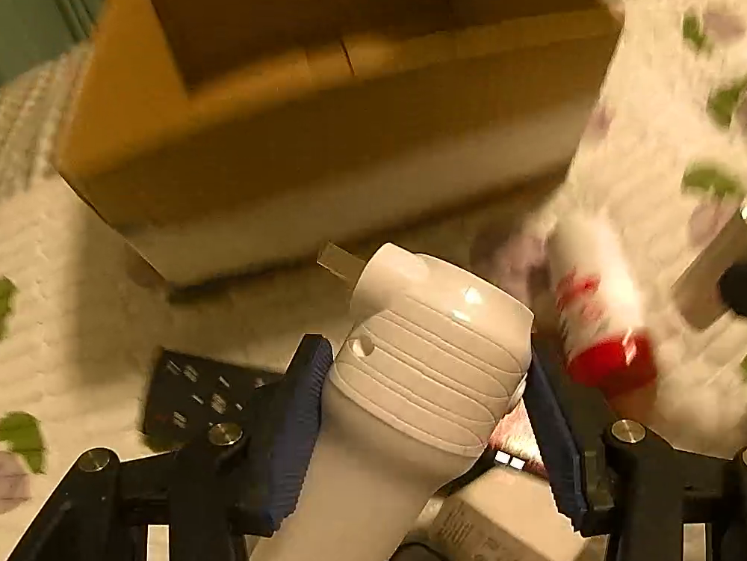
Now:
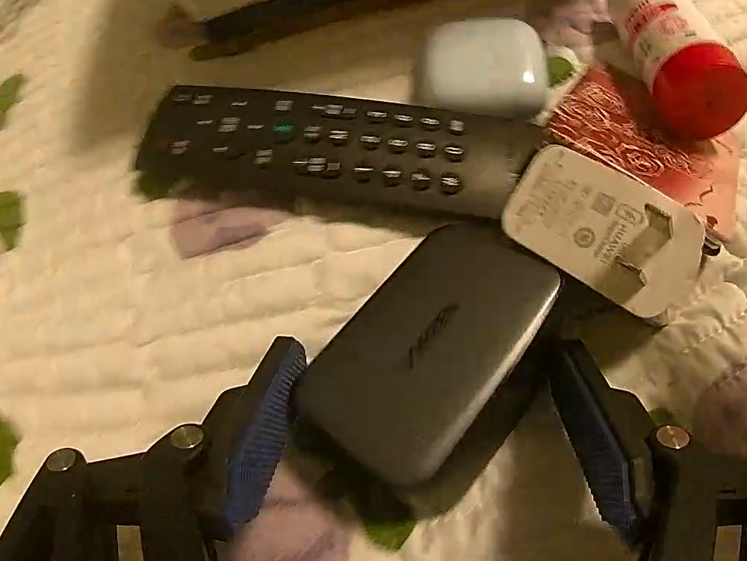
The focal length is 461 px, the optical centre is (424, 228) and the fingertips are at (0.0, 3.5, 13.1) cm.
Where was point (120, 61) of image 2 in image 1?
[102, 298]
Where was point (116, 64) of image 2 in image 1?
[99, 301]
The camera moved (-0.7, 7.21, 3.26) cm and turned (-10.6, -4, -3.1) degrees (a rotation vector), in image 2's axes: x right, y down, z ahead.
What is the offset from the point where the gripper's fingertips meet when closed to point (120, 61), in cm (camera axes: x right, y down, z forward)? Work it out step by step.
Same point in image 1: (102, 298)
Lens distortion: too large to triangulate
Depth by eye: about 18.6 cm
Right of the camera: about -15.5 cm
Down from the camera: about -8.5 cm
From the fingertips = (right, down, depth) - fingertips = (-15.5, -8.5, 18.6) - (0.0, 3.5, 13.1) = (-15.5, -12.0, 5.5) cm
Is that point where the fingertips would close? no
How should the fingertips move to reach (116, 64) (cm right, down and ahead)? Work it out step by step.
Same point in image 1: (99, 301)
Lens distortion: too large to triangulate
Depth by eye: about 18.5 cm
Right of the camera: about -15.7 cm
Down from the camera: about -8.3 cm
From the fingertips = (right, down, depth) - fingertips = (-15.7, -8.3, 18.5) - (0.0, 3.5, 13.1) = (-15.7, -11.8, 5.4) cm
Is that point where the fingertips would close? no
